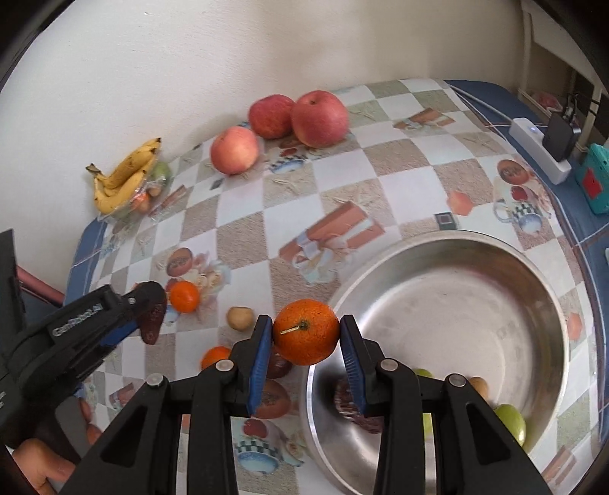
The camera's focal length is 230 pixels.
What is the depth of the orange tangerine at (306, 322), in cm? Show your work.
Real size ≈ 3.6 cm
Edge pixels: (306, 298), (306, 365)
Size in pixels = 365 - 298 = 67 px
Distance = focal length * real size / size in pixels = 230 * 3.6 / 67 = 12.4 cm
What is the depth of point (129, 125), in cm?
33.4
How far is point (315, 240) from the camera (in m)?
0.237
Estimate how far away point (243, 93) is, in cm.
34.9
